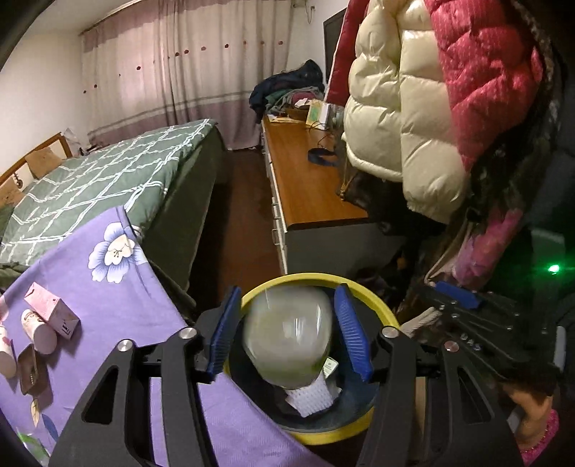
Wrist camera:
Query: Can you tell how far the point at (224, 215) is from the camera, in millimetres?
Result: Roughly 1695 mm.
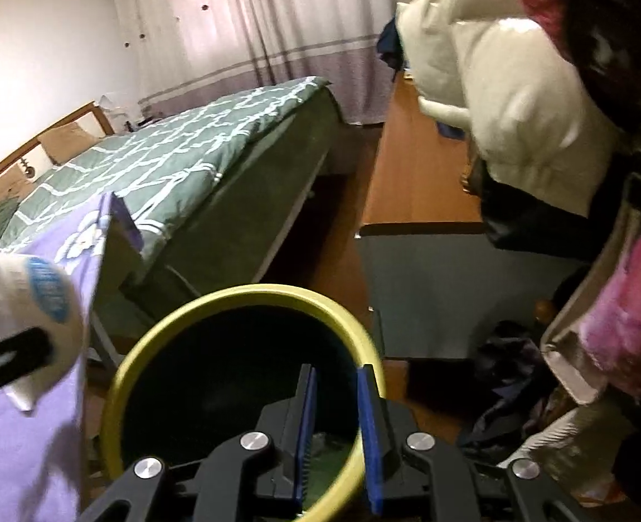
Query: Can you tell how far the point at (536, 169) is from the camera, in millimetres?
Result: Roughly 188 mm.
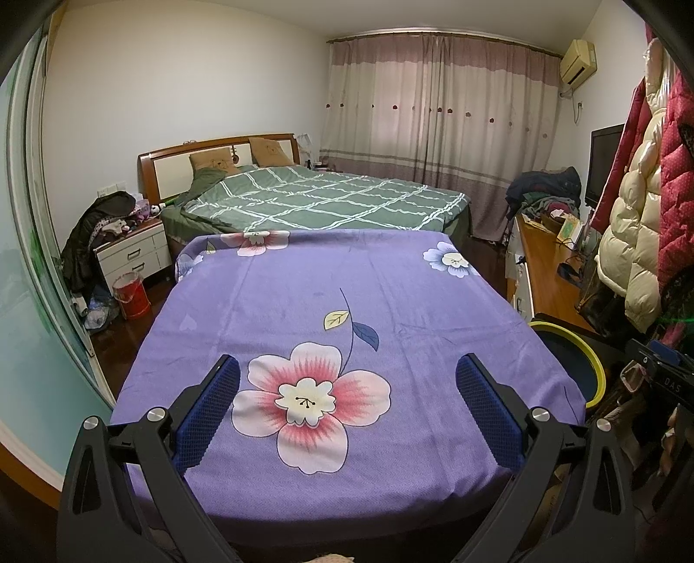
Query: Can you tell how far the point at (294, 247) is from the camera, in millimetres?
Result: Roughly 594 mm.
